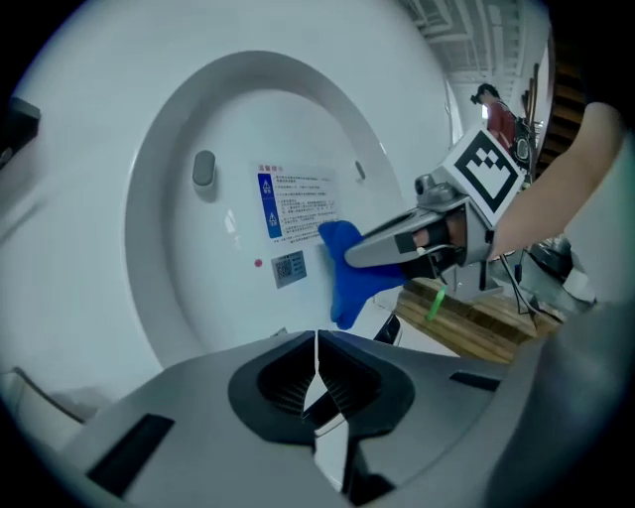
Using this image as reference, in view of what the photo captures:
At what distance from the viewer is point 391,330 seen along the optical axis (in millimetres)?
307

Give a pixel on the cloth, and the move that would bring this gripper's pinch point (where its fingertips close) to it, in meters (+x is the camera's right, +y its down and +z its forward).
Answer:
(350, 270), offset (0.031, -0.034, 0.063)

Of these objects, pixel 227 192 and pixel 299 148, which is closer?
pixel 227 192

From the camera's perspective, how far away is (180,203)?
0.356ft

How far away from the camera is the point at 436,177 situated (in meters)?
0.120

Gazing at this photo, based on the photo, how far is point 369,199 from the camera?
31.0 cm

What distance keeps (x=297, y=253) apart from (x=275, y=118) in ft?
0.648

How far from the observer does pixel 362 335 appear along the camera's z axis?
11.30 inches

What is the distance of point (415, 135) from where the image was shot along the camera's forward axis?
56.5 cm

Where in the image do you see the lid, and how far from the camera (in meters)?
[229, 168], 0.138 meters

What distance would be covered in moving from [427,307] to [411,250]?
104.2 cm

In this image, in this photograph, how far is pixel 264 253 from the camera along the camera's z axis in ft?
0.571

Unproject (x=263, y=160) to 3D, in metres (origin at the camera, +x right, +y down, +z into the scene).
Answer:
(-0.067, -0.117, 0.164)

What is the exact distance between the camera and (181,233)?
112mm

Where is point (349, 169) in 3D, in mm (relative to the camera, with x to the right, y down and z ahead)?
(63, -165, 265)

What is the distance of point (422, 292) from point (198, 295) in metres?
1.196

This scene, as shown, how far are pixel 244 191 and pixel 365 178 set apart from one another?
249mm

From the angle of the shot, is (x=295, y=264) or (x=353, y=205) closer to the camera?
(x=295, y=264)

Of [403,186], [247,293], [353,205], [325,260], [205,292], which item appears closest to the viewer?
[205,292]
